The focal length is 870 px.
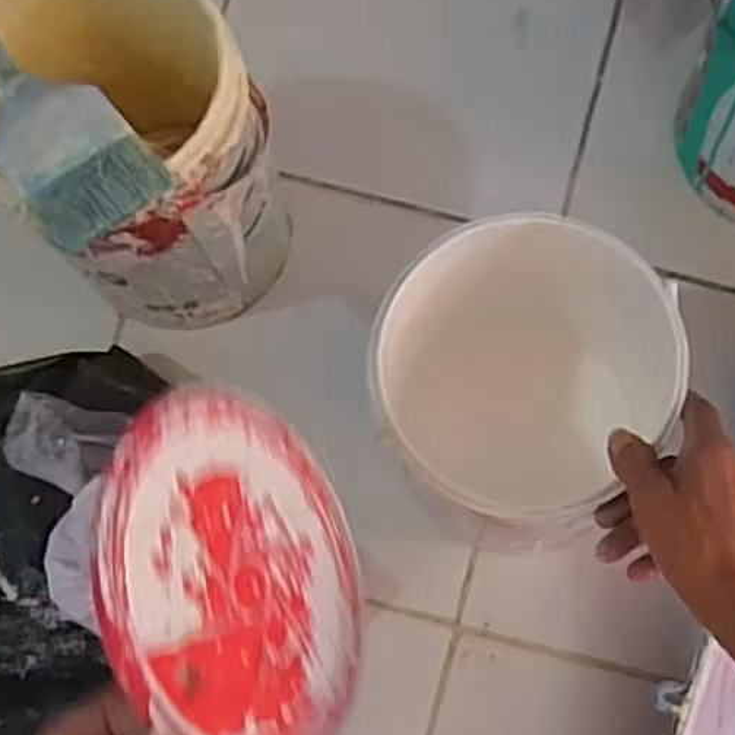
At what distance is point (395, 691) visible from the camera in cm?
62.7

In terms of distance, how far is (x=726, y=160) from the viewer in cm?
66.7

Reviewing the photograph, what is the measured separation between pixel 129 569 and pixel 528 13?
63.3cm

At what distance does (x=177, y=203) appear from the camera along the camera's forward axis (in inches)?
22.67

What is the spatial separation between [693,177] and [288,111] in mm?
327

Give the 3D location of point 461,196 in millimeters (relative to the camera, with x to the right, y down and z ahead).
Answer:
(85, -135, 768)

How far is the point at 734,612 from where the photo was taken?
1.207 ft

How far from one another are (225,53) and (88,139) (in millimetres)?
96

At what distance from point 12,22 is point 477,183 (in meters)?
0.34

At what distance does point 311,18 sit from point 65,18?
204 mm

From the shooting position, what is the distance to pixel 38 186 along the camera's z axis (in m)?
0.54

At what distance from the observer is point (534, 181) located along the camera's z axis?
0.76m

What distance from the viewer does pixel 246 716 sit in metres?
0.37

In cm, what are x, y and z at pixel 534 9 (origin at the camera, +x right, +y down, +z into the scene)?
(15.0, -29.3, 79.8)

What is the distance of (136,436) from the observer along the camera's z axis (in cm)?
36.1

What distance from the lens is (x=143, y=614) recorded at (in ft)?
1.10

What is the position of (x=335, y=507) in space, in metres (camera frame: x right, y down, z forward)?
(-0.015, 0.079, 0.471)
